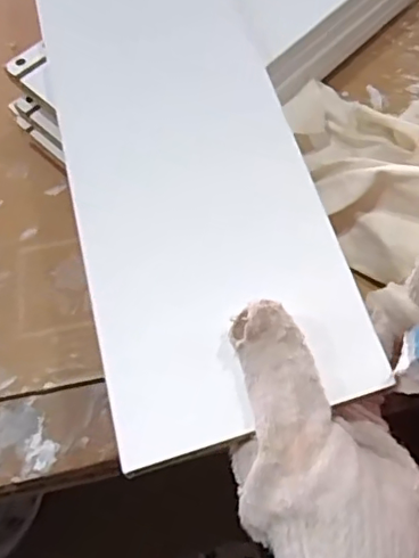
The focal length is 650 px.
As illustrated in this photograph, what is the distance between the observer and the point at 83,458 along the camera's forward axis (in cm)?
36.3

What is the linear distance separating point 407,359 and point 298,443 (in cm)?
6.1

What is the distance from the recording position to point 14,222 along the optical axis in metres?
0.424

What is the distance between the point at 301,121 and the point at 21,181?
7.24 inches

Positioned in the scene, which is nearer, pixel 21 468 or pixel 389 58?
pixel 21 468

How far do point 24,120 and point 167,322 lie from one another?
193 mm

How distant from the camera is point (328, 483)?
25.1 cm

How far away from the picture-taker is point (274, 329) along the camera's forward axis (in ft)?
0.898

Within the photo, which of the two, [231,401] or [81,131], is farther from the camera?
[81,131]

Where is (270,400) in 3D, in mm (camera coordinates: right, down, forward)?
(25, 48, 268)

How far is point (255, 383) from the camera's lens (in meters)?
0.275

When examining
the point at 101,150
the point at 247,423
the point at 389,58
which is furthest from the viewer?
the point at 389,58

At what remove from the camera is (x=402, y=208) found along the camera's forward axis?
361 mm

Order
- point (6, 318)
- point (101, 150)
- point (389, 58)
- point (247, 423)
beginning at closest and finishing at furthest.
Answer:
point (247, 423) → point (101, 150) → point (6, 318) → point (389, 58)

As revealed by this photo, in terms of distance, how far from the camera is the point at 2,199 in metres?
0.431

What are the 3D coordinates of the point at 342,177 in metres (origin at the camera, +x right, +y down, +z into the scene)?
(0.076, -0.059, 0.368)

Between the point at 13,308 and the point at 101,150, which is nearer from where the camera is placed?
the point at 101,150

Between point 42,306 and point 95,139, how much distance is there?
104 mm

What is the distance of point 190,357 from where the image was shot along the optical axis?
30.0cm

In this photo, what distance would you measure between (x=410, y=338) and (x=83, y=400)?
0.603ft

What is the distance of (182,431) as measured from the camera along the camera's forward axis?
28.6cm

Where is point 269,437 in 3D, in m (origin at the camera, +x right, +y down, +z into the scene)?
(0.024, 0.062, 0.262)

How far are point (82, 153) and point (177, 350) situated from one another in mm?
125
